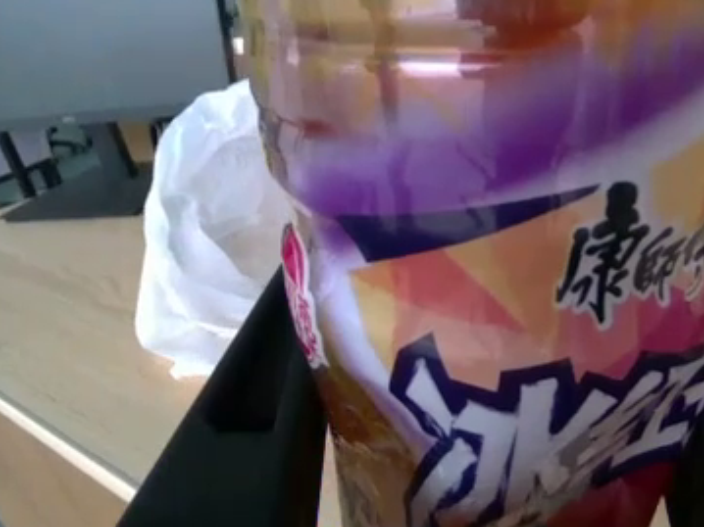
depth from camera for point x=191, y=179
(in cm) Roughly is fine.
58 centimetres.
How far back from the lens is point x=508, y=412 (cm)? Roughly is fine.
7 centimetres.
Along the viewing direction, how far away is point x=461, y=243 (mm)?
65 millimetres.
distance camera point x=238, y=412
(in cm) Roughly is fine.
9 centimetres.
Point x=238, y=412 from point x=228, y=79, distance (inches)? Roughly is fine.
30 inches.
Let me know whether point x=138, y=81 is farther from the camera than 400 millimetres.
Yes.
